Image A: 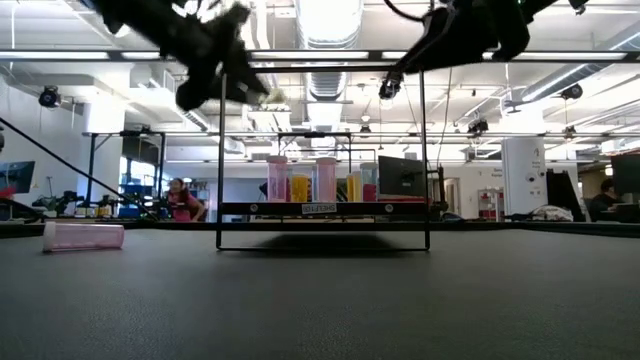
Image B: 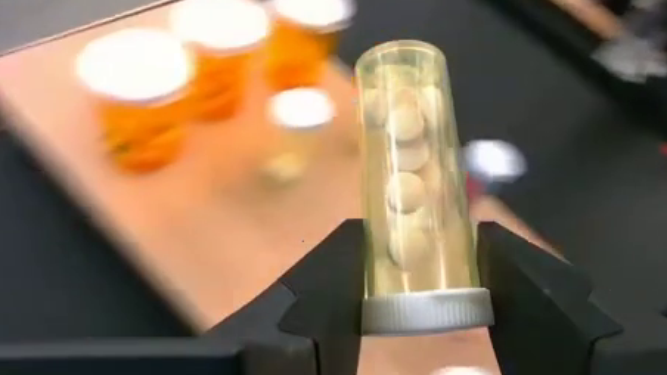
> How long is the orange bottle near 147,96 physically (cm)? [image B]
At its longest, the orange bottle near 147,96 measures roughly 7.6 centimeters.
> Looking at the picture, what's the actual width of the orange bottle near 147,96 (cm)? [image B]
The breadth of the orange bottle near 147,96 is about 4.9 centimeters.
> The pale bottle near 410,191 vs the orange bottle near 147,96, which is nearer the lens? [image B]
Of the pale bottle near 410,191 and the orange bottle near 147,96, nearest the camera position is the pale bottle.
